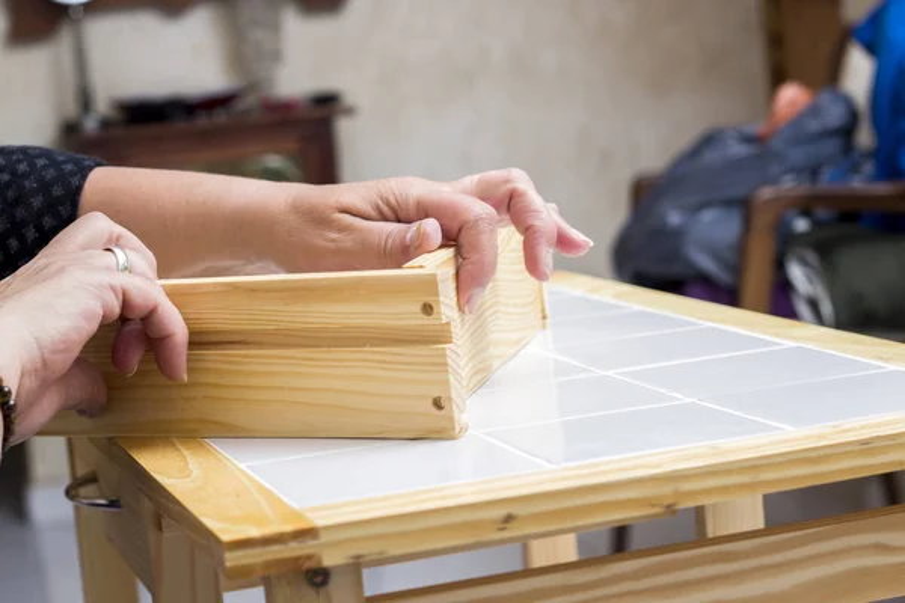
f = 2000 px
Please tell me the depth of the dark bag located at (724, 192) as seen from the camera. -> 2.66 m
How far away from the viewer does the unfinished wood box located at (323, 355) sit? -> 1.03 m
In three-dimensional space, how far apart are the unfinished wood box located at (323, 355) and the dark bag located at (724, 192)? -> 1.69 m
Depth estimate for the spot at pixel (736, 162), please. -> 2.72 m
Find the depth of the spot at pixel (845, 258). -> 2.36 m
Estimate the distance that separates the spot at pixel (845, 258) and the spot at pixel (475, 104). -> 1.44 m
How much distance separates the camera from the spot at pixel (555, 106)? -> 3.77 m
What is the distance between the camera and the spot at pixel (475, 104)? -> 3.70 m
